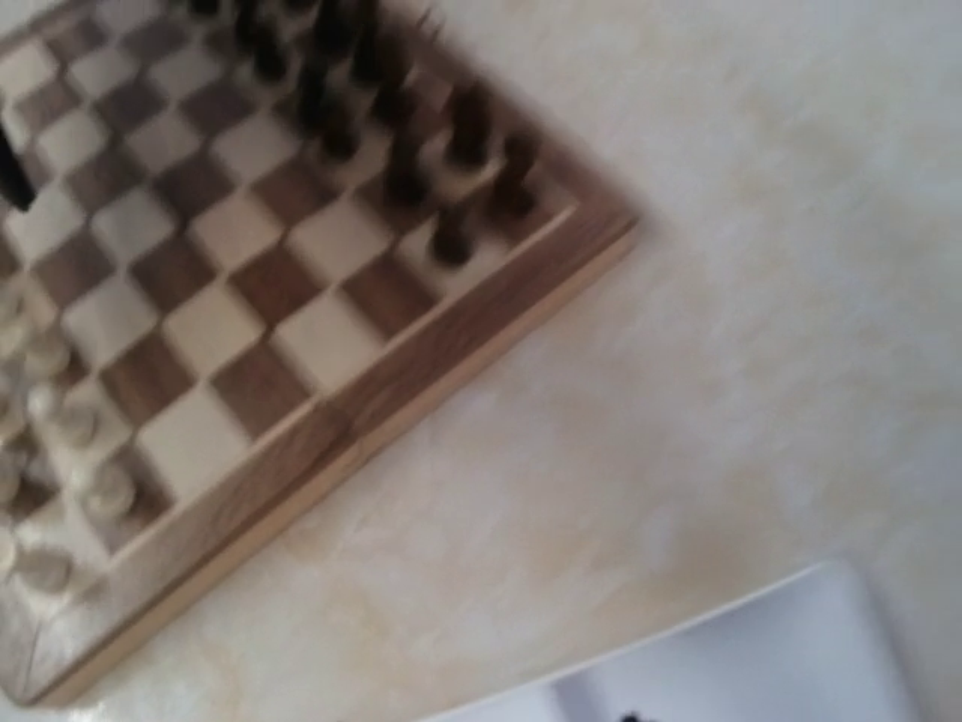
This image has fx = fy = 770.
<question>Judging by the image, how wide do you think the pawn at [453, 244] is, in centimeters?</question>
<answer>1.4</answer>
<question>Checking: how far is the board at [262, 322] from my camera right now, in centimeters?</question>
<answer>27.0</answer>
